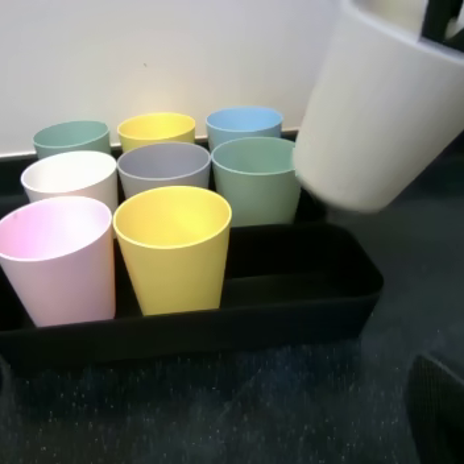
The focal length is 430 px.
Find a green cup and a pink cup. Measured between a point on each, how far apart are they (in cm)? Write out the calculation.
Green cup: at (256, 178), depth ≈ 34.9 cm
Pink cup: at (54, 257), depth ≈ 25.3 cm
Difference across the image ≈ 14.9 cm
Depth difference = 34.9 - 25.3 = 9.6 cm
Distance = √(difference across the image² + depth difference²) = √(14.9² + 9.6²) = 17.7 cm
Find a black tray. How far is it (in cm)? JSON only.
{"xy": [335, 285], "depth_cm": 35.2}
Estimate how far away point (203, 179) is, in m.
0.37
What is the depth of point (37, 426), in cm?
26.1
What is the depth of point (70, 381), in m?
0.29
